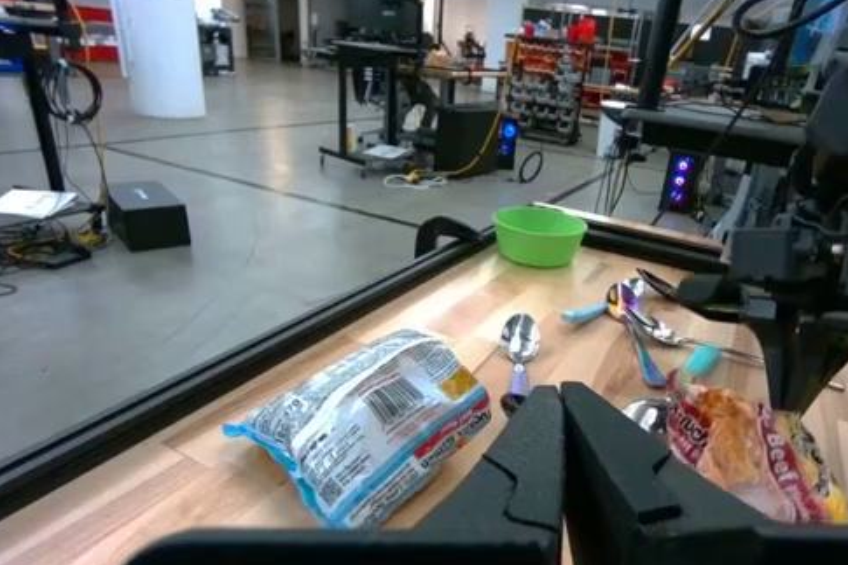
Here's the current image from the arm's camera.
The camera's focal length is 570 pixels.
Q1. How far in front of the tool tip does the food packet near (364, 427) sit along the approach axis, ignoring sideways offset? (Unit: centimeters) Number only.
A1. 16.4

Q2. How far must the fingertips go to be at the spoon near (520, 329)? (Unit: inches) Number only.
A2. 15.6

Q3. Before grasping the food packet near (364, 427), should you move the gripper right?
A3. no

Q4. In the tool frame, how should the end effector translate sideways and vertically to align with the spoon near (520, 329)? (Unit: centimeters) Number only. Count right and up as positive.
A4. 0.3, -13.5

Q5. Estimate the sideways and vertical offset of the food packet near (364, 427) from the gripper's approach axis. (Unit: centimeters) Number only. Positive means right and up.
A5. -8.4, -10.7

